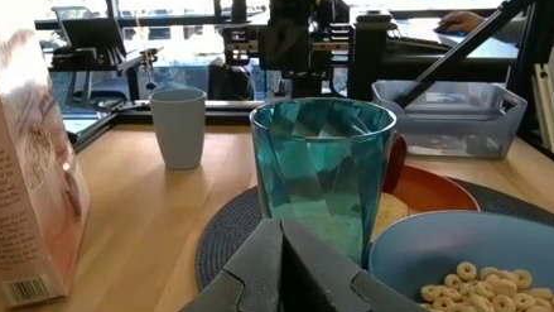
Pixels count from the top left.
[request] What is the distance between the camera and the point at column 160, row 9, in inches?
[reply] 129.6 inches
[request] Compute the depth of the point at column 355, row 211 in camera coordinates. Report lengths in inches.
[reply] 9.8 inches
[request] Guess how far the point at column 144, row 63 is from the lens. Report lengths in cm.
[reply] 225.2 centimeters
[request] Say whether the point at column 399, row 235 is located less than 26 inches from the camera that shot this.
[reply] Yes
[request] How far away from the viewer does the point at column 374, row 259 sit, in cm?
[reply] 28.0 centimeters
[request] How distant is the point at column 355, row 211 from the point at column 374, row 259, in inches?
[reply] 2.0 inches
